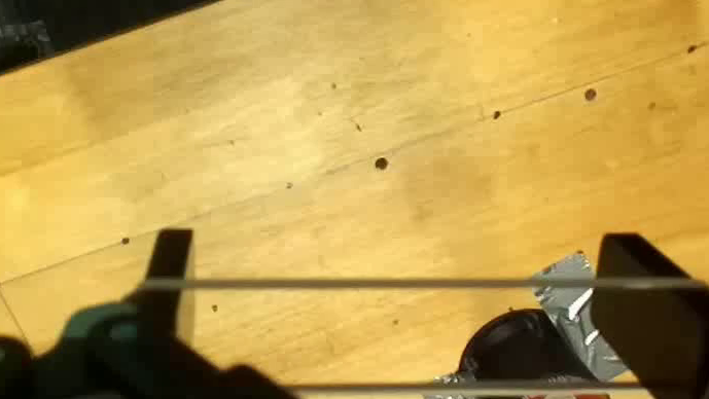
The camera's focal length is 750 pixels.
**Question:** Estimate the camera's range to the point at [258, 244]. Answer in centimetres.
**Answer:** 56.4 centimetres

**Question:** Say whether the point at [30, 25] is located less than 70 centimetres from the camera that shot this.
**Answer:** No

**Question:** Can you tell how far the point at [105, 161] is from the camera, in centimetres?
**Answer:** 51.7 centimetres

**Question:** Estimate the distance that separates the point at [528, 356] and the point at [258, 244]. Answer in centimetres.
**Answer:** 22.5 centimetres

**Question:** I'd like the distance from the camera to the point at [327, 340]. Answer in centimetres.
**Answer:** 60.7 centimetres

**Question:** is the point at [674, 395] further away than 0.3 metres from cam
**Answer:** No

